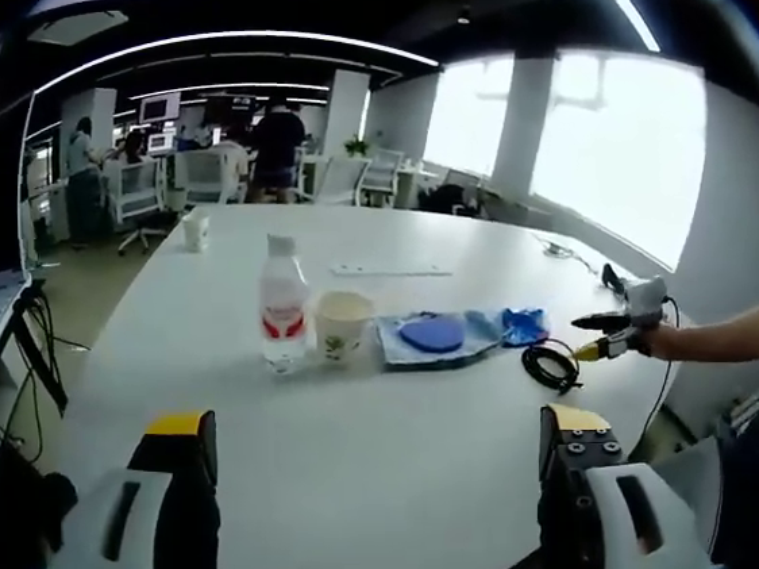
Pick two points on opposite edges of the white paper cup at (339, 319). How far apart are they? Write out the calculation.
Physical size ~ 9.1 cm
Opposite edges: (322, 355), (353, 293)
Size in pixels = sqrt((353 - 322)**2 + (355 - 293)**2) = 69 px
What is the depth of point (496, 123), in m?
2.868
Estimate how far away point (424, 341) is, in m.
0.419
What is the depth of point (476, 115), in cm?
316.8
